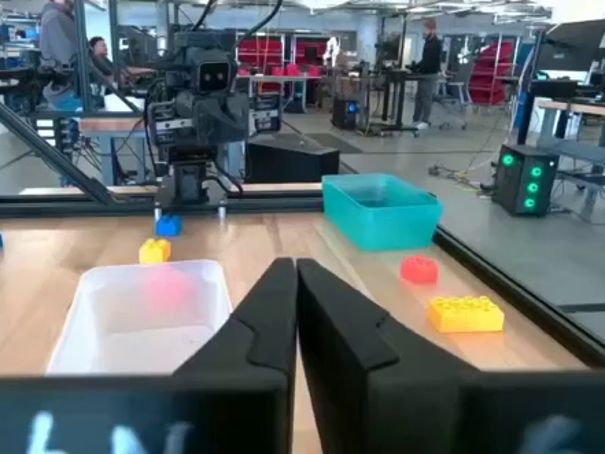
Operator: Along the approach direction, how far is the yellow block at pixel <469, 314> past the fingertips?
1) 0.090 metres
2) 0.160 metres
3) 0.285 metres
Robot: 3
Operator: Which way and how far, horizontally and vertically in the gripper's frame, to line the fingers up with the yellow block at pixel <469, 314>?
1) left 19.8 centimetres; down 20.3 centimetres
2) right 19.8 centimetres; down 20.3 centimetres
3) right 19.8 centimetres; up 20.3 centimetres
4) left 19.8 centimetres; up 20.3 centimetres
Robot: 2
